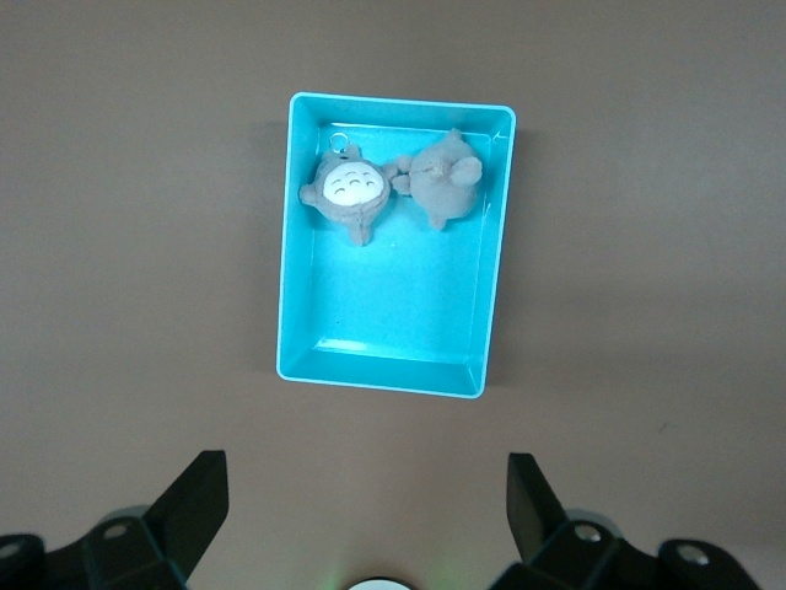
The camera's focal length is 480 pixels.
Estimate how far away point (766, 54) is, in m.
0.568
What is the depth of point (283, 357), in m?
0.564
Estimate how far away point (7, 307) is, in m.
0.667
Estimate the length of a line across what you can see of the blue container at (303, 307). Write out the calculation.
Real size ≈ 24.5 cm
Edges: (283, 238), (499, 253)
Size in the image = √((499 − 283)² + (253 − 238)²) = 217 px
